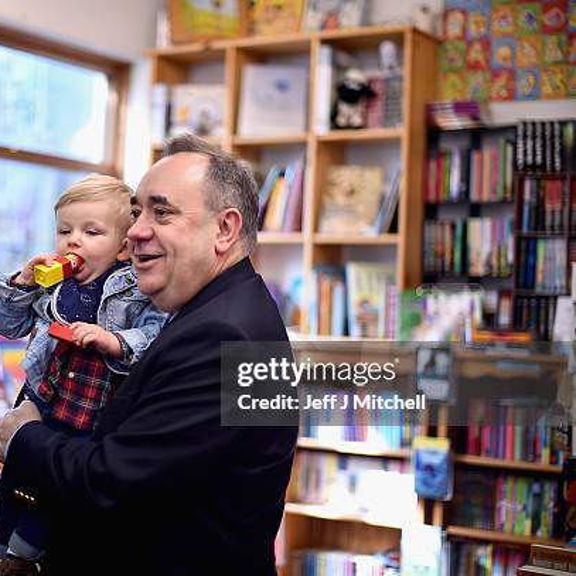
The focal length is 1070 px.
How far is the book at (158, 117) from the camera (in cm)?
562.1
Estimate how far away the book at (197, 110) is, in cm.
557.0
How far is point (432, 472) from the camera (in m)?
4.488
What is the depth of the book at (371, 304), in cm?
501.6
